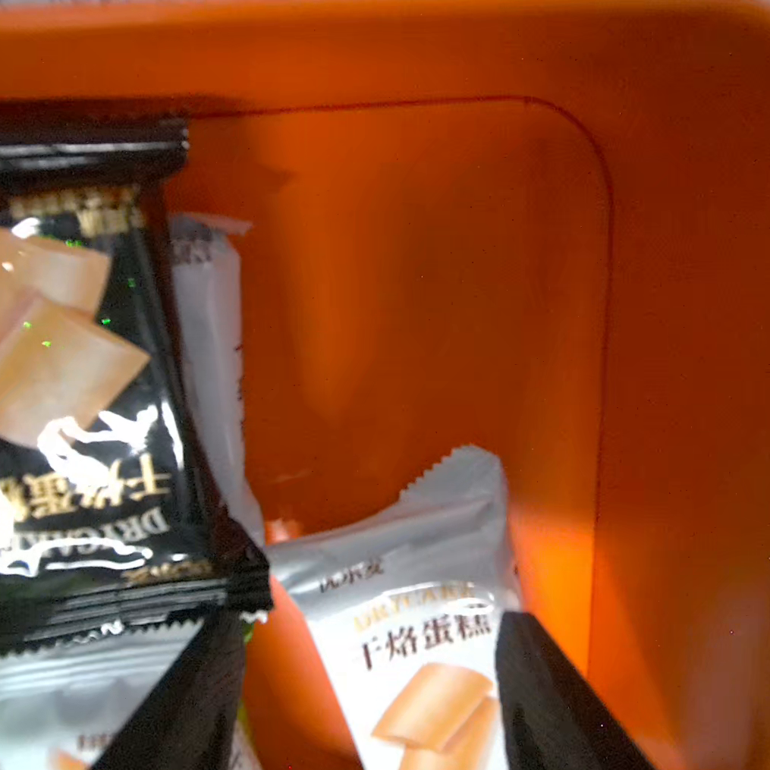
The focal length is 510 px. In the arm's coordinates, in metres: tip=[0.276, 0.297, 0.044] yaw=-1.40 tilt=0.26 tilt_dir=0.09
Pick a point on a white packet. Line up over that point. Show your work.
White packet: pixel (425, 685)
Where the gripper would land: (371, 588)
Gap right in the picture ≈ 0.012 m
Gap up in the picture ≈ -0.021 m
Picture right, in the arm's axes = (cos(yaw), sin(yaw)) = (cos(-1.40), sin(-1.40)) = (0.170, -0.985)
Picture up, in the arm's axes = (-sin(yaw), cos(yaw)) = (0.985, 0.170)
Move = gap right × picture right + gap up × picture up = 0.012 × (0.170, -0.985) + (-0.021) × (0.985, 0.170) = (-0.019, -0.015) m
Goal = tip + move = (0.276, 0.297) + (-0.019, -0.015) = (0.257, 0.282) m
Length of the move = √((-0.019)² + (-0.015)²) = 0.024 m
Lined up to begin with (within 0.02 m)? 0.024 ≥ 0.02, so no
